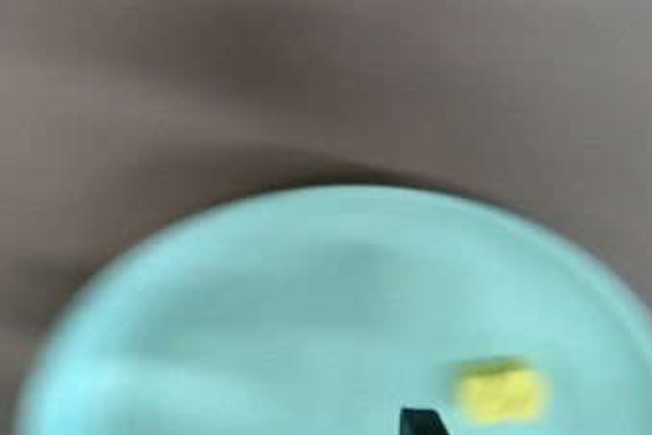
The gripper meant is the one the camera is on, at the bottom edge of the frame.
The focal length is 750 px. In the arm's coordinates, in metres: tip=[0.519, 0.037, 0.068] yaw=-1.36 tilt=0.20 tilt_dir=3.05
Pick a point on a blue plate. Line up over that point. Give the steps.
Blue plate: at (216, 393)
Going straight down, the gripper lands at: (210, 287)
Gap right in the image: about 0.001 m
Gap up in the image: about -0.040 m
Image right, in the arm's axes = (cos(yaw), sin(yaw)) = (cos(-1.36), sin(-1.36)) = (0.209, -0.978)
Image up, in the arm's axes = (-sin(yaw), cos(yaw)) = (0.978, 0.209)
Move = gap right * image right + gap up * image up = 0.001 * (0.209, -0.978) + (-0.040) * (0.978, 0.209) = (-0.039, -0.009) m
New position = tip + move = (0.519, 0.037) + (-0.039, -0.009) = (0.480, 0.028) m
Distance to move = sqrt((-0.039)^2 + (-0.009)^2) = 0.040 m
Lined up to begin with (within 0.02 m)? 0.040 >= 0.02, so no
